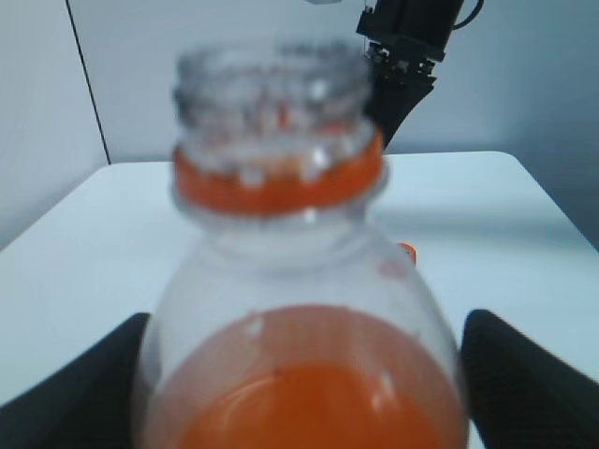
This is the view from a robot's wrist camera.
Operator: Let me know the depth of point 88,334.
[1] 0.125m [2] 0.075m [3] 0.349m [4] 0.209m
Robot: 3
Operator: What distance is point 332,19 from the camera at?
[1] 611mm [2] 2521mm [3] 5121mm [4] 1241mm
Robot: 1
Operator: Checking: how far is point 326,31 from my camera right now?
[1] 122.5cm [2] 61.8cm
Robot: 2
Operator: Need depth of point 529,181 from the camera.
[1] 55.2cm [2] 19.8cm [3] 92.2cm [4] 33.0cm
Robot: 1
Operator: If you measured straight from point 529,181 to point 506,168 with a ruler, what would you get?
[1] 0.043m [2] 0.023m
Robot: 1
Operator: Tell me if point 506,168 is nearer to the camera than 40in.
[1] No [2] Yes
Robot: 2
